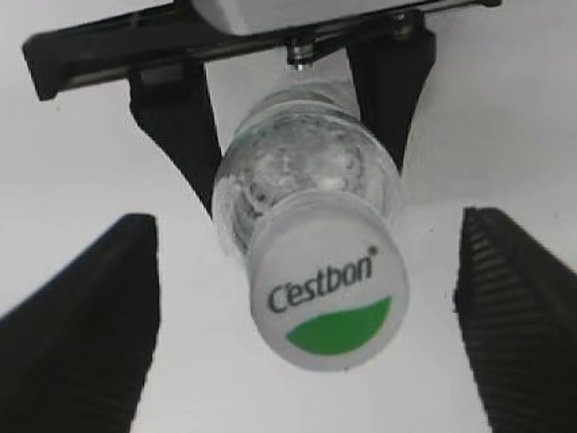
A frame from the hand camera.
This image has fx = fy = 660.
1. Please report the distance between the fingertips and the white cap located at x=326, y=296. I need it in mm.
7
